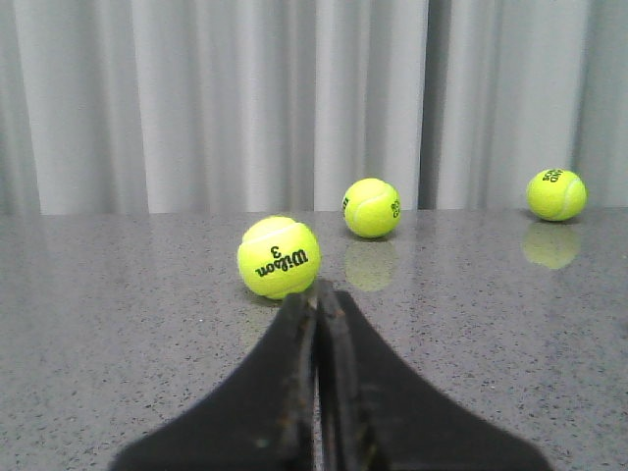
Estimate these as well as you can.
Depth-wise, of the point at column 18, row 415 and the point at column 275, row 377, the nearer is the point at column 275, row 377.
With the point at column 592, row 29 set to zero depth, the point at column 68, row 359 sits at -12.6 inches.
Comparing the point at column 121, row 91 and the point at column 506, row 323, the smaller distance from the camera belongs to the point at column 506, row 323.
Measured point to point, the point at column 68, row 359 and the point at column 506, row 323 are 12.1 inches apart.
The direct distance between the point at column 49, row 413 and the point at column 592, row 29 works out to 28.6 inches.
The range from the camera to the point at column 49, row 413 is 10.5 inches.
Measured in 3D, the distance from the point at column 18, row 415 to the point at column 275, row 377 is 10.2 inches.
